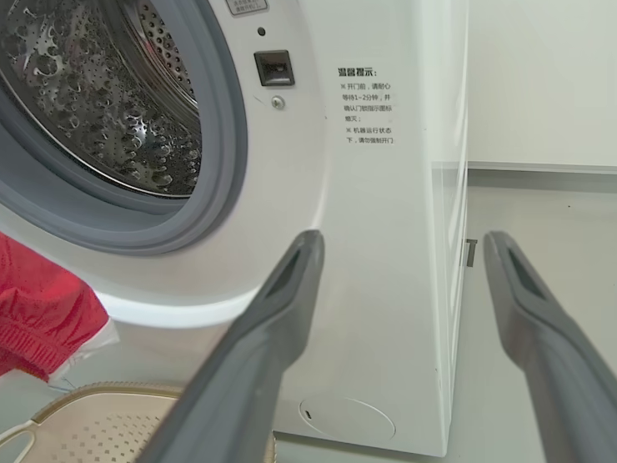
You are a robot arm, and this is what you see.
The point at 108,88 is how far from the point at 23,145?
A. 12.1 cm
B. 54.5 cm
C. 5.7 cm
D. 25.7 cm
D
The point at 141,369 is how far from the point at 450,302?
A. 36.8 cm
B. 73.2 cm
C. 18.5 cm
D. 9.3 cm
A
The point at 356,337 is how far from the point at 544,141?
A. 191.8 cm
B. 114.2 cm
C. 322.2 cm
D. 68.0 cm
D
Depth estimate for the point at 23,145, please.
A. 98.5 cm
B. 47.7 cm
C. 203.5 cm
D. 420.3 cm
B
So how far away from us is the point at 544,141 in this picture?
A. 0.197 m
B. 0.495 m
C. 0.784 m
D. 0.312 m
C
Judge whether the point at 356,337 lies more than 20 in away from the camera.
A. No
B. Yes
A
